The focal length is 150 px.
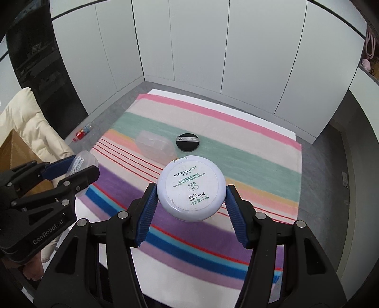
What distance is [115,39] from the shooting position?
880 mm

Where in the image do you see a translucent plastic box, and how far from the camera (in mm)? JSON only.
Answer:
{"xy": [155, 147], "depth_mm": 265}

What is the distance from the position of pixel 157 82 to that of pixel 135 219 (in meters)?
1.557

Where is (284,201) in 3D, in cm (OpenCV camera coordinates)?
(21.4, 11.9, 26.5)

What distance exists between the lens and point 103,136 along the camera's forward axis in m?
0.388

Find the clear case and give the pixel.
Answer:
(82, 163)

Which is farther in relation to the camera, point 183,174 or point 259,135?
point 259,135

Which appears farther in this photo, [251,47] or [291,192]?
[251,47]

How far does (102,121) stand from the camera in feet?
3.660

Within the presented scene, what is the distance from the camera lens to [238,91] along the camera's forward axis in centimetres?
103.0

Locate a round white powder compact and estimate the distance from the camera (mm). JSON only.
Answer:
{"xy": [191, 188], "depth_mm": 111}

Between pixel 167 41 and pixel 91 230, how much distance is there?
1.330m

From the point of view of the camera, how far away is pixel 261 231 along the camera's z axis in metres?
0.062

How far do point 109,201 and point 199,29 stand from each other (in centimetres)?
112.0

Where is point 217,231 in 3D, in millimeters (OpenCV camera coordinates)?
(53, 155, 243)

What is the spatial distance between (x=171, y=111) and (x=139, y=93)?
108.9cm

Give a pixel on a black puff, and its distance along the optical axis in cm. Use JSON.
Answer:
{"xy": [188, 144], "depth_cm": 34.9}

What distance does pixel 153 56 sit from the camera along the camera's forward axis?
45.93 inches

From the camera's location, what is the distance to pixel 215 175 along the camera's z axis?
11.6cm

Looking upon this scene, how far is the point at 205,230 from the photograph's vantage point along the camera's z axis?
245 mm
